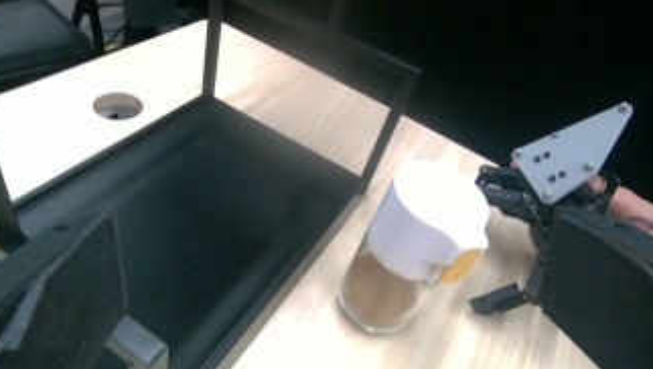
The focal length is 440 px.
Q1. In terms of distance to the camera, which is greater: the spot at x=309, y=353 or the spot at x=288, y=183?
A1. spot at x=288, y=183

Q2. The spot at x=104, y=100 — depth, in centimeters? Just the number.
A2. 41.8

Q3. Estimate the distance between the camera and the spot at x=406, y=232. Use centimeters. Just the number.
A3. 24.8

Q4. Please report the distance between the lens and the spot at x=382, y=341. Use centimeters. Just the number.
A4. 30.8

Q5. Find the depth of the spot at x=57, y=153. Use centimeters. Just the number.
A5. 35.1

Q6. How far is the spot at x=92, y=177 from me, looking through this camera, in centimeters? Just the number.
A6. 33.0

